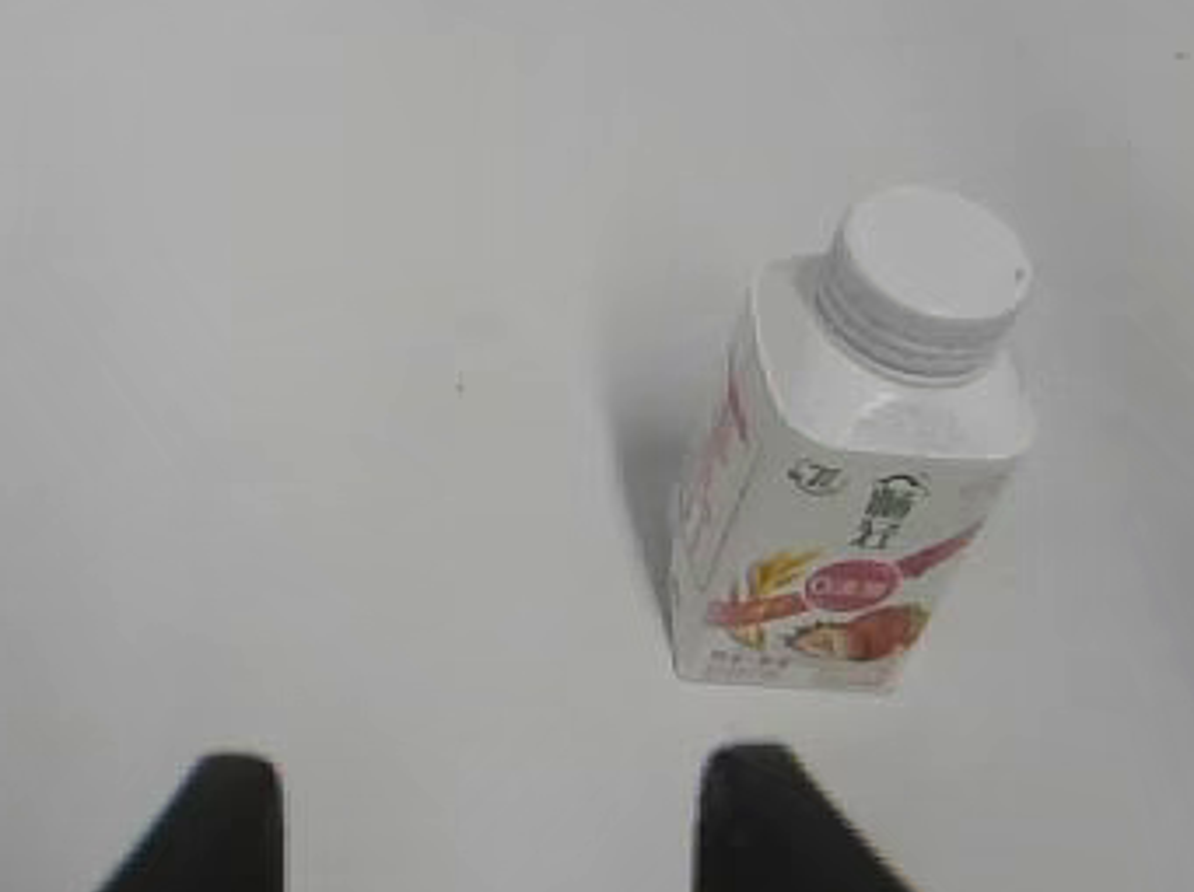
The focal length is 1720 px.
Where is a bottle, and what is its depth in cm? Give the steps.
Position in the image: (849, 505)
Edge pixels: (720, 401), (1000, 502)
Span in pixels = √((1000 - 720)² + (502 - 401)²) = 298 px
True span ≈ 6.1 cm
Depth = focal length × true span / span in pixels = 1720 × 6.1 / 298 = 35.2 cm
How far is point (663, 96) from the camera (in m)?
0.55
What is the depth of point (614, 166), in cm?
52.6
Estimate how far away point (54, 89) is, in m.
0.52
